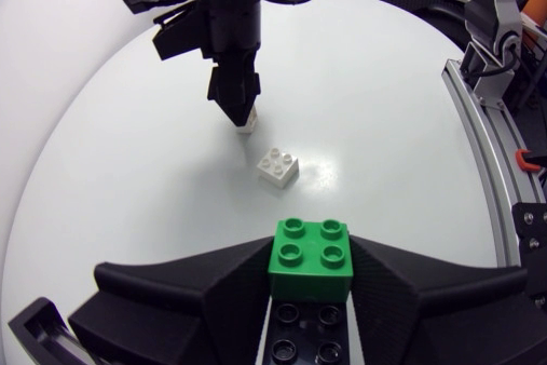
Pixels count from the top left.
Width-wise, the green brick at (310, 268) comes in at 3 centimeters.
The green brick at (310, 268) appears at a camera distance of 8 centimeters.
